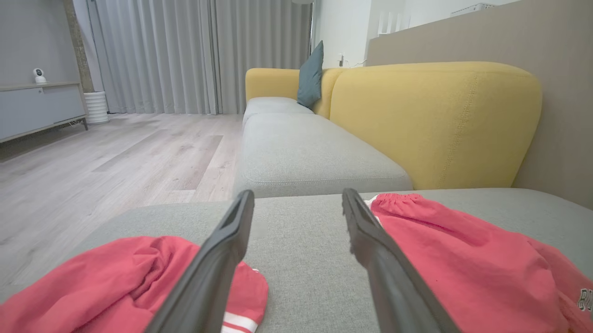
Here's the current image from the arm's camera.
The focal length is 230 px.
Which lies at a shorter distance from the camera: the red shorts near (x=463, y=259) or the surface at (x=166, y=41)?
red shorts near (x=463, y=259)

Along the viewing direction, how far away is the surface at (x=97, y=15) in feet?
9.1

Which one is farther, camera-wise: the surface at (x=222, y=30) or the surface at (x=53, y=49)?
surface at (x=222, y=30)

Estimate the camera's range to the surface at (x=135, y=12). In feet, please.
9.3

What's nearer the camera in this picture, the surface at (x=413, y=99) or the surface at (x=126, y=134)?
surface at (x=413, y=99)

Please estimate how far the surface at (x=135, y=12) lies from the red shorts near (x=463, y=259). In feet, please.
13.5

